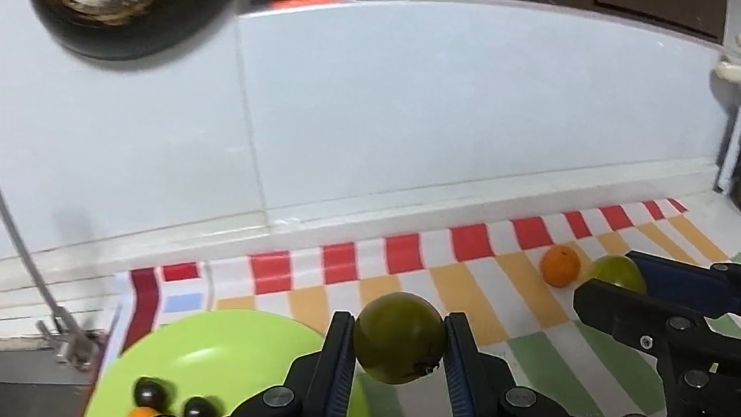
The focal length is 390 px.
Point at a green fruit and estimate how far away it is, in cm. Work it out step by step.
Location: (397, 333)
Edges: (382, 296), (415, 378)
Span in pixels = √((415 - 382)² + (378 - 296)²) = 88 px
Actual span ≈ 2.6 cm
Depth = focal length × actual span / span in pixels = 390 × 2.6 / 88 = 11.5 cm
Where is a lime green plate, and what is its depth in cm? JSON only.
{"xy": [223, 356], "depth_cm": 28.4}
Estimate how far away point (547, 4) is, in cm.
37.2
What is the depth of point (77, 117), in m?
0.264
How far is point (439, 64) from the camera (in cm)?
34.0
